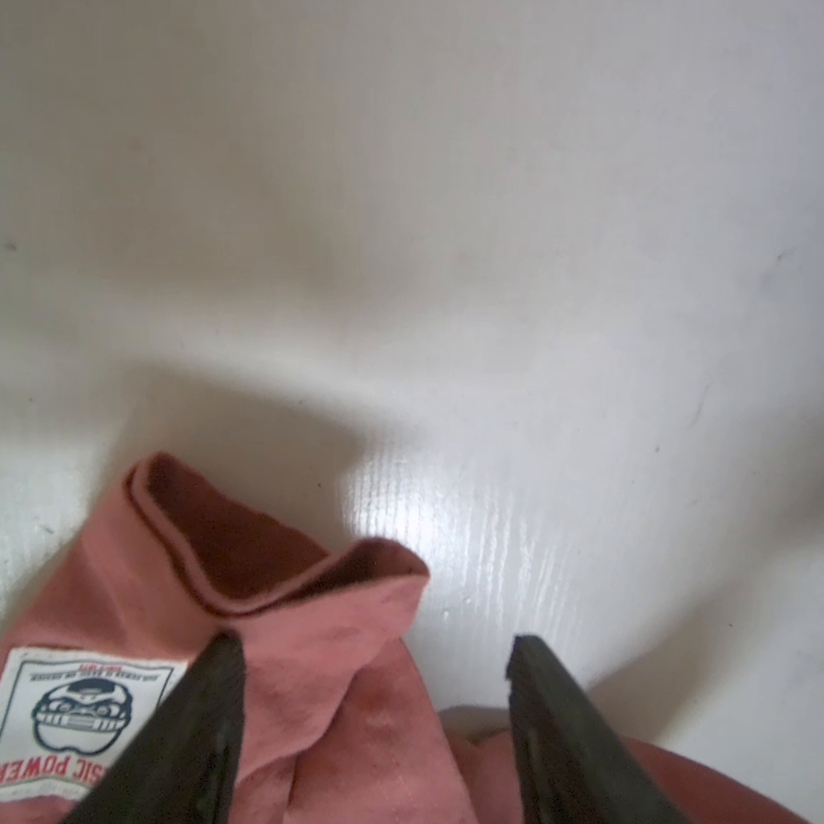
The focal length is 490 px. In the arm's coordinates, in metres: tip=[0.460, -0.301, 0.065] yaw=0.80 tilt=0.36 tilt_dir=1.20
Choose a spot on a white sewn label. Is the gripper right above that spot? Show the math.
White sewn label: pixel (72, 701)
Spot straight below the gripper: (317, 526)
Error right in the picture ~ -0.066 m
Error up in the picture ~ -0.030 m
Picture right, in the arm's axes = (cos(yaw), sin(yaw)) = (cos(0.80), sin(0.80)) = (0.697, 0.717)
Picture up, in the arm's axes = (-sin(yaw), cos(yaw)) = (-0.717, 0.697)
Move = error right * picture right + error up * picture up = -0.066 * (0.697, 0.717) + (-0.030) * (-0.717, 0.697) = (-0.024, -0.068) m
Goal = tip + move = (0.460, -0.301) + (-0.024, -0.068) = (0.436, -0.369) m
Length of the move = sqrt((-0.024)**2 + (-0.068)**2) = 0.072 m
Lined up (within 0.02 m)? 0.072 >= 0.02, so no
